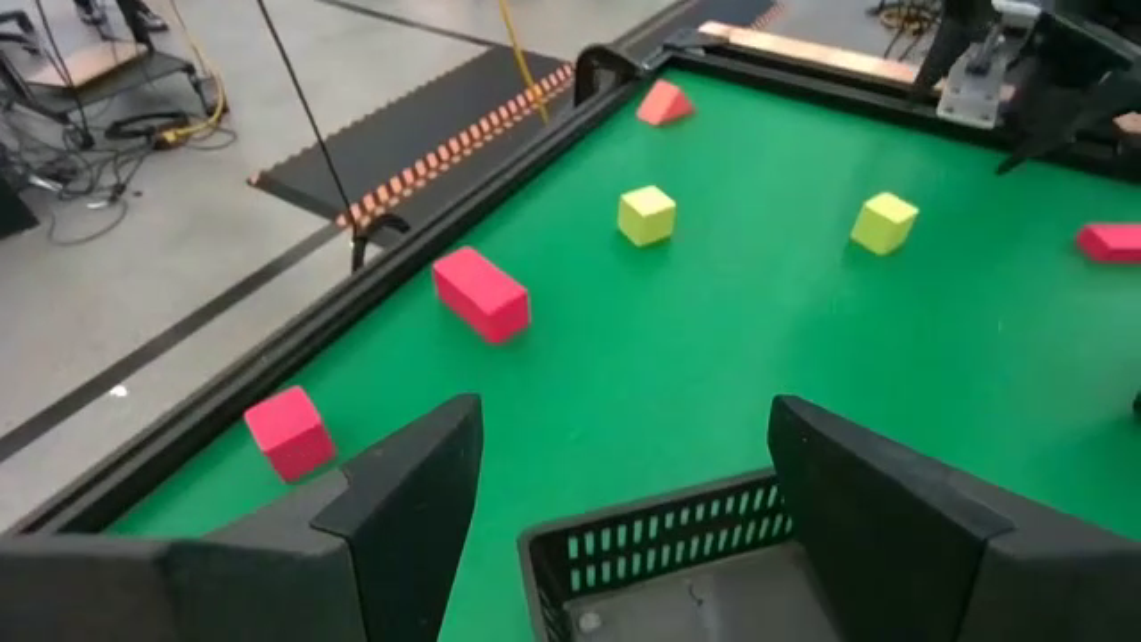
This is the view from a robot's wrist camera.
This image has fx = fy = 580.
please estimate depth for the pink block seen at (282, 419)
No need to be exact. approx. 29 centimeters
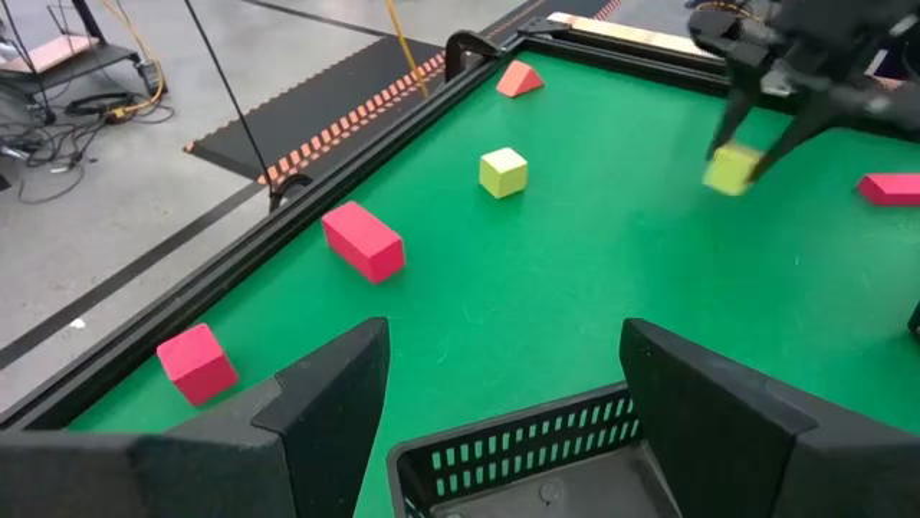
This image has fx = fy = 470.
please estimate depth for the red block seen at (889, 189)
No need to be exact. approx. 41 centimeters
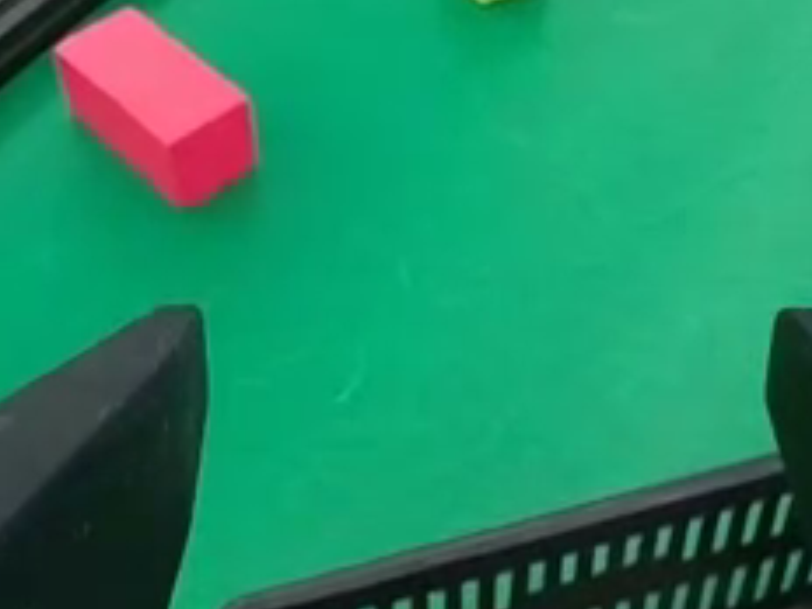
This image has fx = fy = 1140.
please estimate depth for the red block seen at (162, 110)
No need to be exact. approx. 34 centimeters
